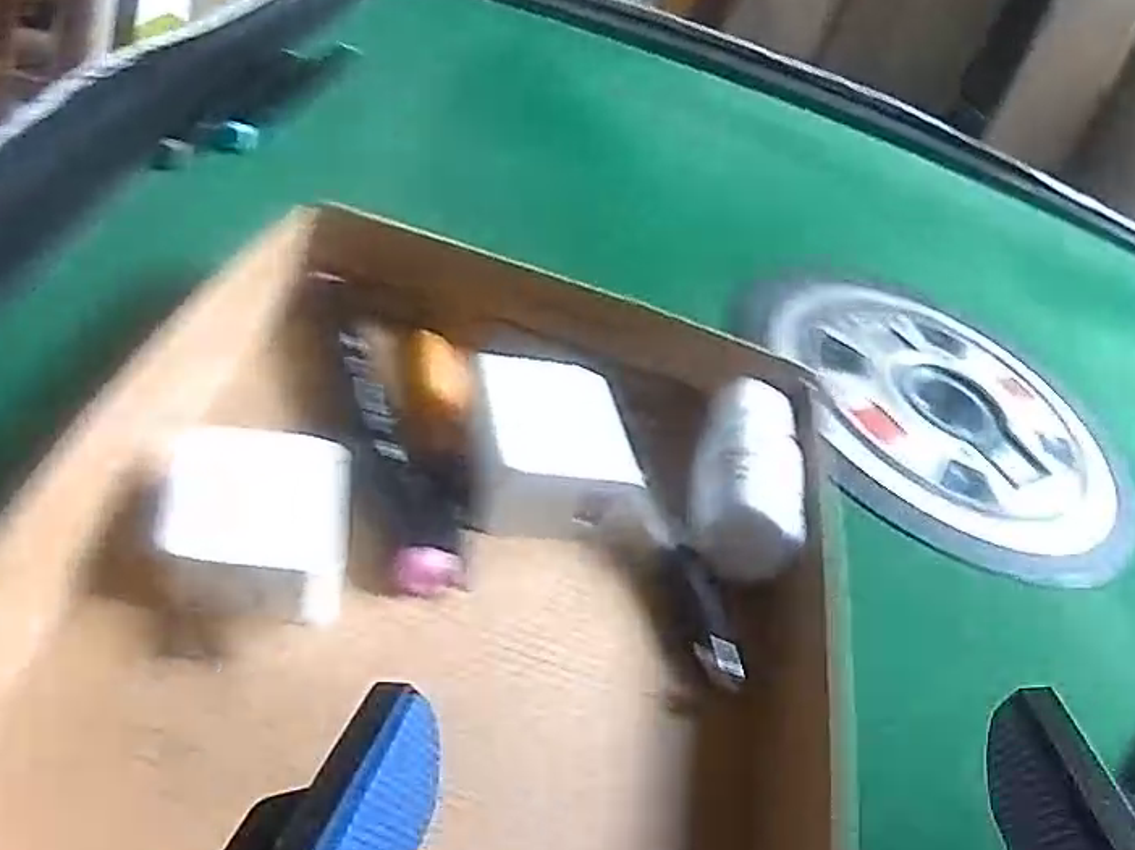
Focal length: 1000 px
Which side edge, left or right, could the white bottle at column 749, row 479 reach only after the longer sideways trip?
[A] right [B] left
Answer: B
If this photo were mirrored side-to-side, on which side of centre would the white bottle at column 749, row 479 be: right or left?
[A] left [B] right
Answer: A
